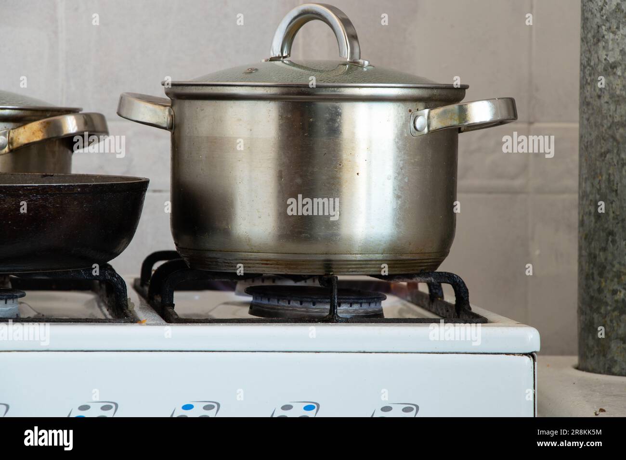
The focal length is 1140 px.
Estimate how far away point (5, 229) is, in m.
0.79
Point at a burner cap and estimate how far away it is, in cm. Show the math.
Position in the image: (313, 302)
Edge pixels: (253, 300), (382, 305)
Apparent size = √((382 − 253)² + (305 − 300)²) = 129 px
Real size ≈ 10.2 cm
Distance from the camera = focal length × real size / apparent size = 1140 × 10.2 / 129 = 90.1 cm
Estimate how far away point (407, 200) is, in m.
0.86
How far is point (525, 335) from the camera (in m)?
0.80
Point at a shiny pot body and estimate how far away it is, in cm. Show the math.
Position in the image: (319, 170)
Edge pixels: (171, 177), (454, 197)
Apparent size = √((454 − 171)² + (197 − 177)²) = 284 px
Real size ≈ 21.2 cm
Distance from the camera = focal length × real size / apparent size = 1140 × 21.2 / 284 = 85.1 cm
